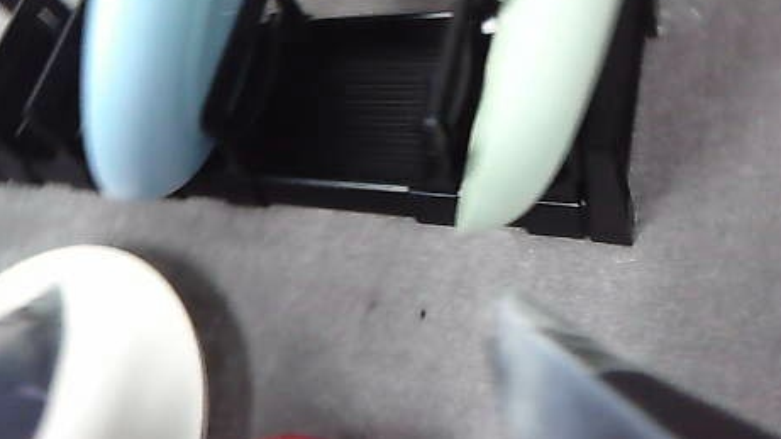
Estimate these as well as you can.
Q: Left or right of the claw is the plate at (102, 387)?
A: left
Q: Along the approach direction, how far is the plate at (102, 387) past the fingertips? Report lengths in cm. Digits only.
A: 20.5
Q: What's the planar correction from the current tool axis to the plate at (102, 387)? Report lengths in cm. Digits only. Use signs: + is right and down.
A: [-8.8, 17.5]
